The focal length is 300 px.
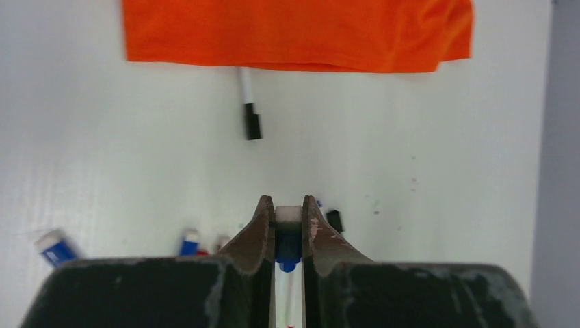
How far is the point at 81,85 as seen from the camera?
0.218 metres

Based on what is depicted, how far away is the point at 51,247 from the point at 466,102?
0.488 metres

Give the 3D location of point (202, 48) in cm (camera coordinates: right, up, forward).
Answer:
(-7.9, 9.9, 25.1)

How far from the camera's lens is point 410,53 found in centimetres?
34.2

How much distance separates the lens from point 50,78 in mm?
210

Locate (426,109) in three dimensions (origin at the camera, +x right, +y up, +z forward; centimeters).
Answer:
(17.0, 7.1, 38.1)

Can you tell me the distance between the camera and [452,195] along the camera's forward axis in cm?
41.2

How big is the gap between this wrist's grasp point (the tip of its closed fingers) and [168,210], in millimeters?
147

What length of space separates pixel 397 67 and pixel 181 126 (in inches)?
9.77

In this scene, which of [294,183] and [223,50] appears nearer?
[223,50]

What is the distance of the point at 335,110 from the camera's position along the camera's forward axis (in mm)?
319

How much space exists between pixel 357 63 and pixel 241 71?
130mm

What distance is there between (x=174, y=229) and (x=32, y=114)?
0.131 meters

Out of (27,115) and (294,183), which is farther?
(294,183)

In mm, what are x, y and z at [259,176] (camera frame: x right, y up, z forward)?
(-34, -11, 284)

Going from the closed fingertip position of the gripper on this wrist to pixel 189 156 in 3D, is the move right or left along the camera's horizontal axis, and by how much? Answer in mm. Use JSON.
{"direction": "left", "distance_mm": 89}

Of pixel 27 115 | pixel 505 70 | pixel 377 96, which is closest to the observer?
pixel 27 115

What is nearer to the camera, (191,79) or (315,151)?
(191,79)

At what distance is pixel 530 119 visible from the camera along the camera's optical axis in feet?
1.616

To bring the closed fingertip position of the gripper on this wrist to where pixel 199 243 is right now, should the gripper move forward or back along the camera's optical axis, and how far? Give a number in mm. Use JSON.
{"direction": "forward", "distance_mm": 113}

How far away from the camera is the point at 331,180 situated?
12.64 inches

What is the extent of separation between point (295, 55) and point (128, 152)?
0.172 m

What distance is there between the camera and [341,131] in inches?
12.77

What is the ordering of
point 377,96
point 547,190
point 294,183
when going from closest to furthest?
point 294,183
point 377,96
point 547,190

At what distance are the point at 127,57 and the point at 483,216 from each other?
0.500 metres

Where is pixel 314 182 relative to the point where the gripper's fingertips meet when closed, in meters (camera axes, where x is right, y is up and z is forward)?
(0.023, 0.000, 0.162)

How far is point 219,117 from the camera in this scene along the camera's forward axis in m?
0.265
